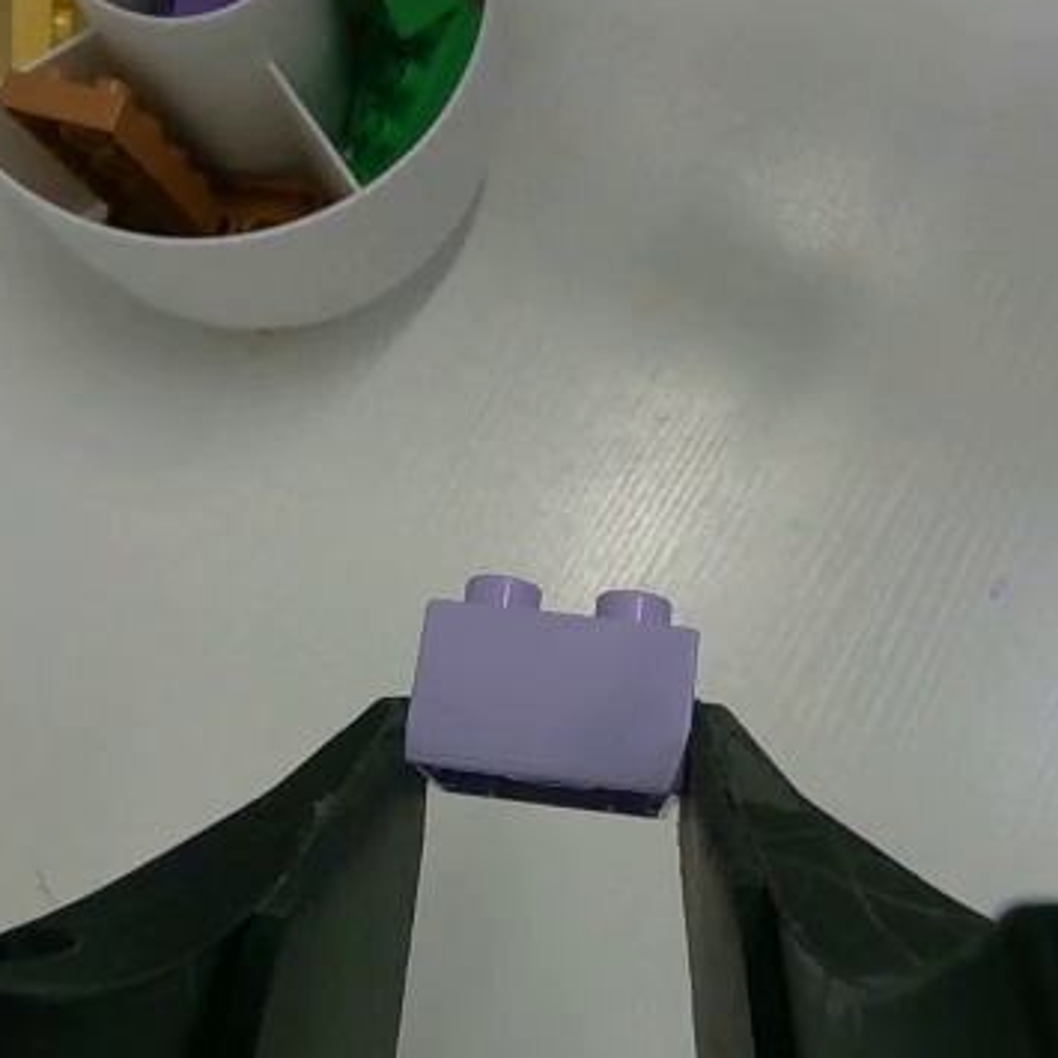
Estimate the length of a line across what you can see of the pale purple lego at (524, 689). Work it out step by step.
Actual span ≈ 3.1 cm
Opposite edges: (415, 675), (693, 711)
Apparent span = √((693 - 415)² + (711 - 675)²) = 280 px
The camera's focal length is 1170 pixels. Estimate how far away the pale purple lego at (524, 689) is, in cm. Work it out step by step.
Distance = focal length × actual span / apparent span = 1170 × 3.1 / 280 = 13.0 cm
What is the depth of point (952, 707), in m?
0.376
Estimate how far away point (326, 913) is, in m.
0.095
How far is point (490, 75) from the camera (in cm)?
31.7
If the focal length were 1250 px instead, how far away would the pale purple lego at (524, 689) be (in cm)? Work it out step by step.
Distance = focal length × actual span / apparent span = 1250 × 3.1 / 280 = 13.8 cm
